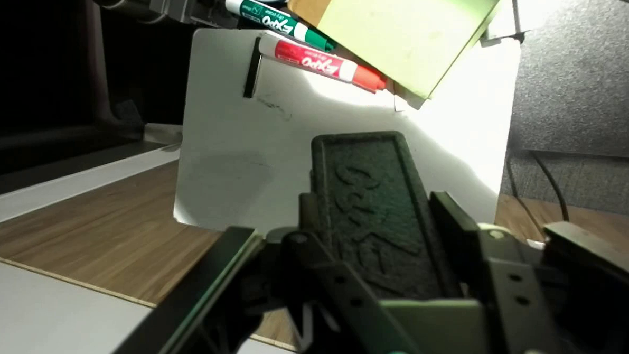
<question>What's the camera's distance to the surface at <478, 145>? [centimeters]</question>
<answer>31.8 cm from the camera.</answer>
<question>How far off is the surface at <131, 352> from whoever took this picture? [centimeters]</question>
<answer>Somewhere near 7.8 cm.</answer>
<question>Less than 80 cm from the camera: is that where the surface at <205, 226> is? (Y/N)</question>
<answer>Y</answer>
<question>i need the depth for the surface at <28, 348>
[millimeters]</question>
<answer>The camera is 429 mm from the surface at <28, 348>.</answer>
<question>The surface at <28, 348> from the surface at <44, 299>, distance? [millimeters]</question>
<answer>About 96 mm.</answer>
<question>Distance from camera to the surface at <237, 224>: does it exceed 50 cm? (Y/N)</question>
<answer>N</answer>
